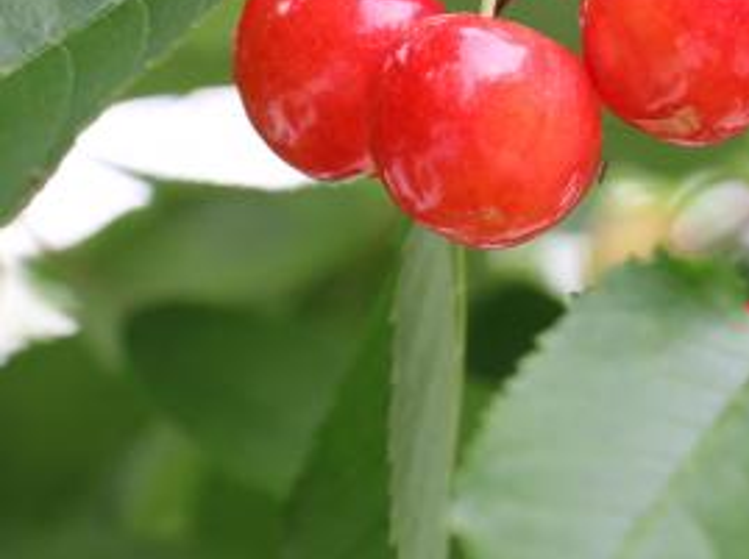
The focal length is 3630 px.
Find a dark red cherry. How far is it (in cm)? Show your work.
Position in the image: (485, 129)
Edge pixels: (405, 40), (563, 215)
Size in the image = √((563 − 405)² + (215 − 40)²) = 236 px
Real size ≈ 2.4 cm
Distance = focal length × real size / size in the image = 3630 × 2.4 / 236 = 36.9 cm
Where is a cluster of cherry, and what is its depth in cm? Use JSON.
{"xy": [519, 84], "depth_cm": 36.4}
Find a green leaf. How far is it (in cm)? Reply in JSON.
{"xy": [639, 507], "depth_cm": 31.1}
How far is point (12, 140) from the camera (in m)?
0.352
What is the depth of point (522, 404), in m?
0.317
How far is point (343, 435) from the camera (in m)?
0.476
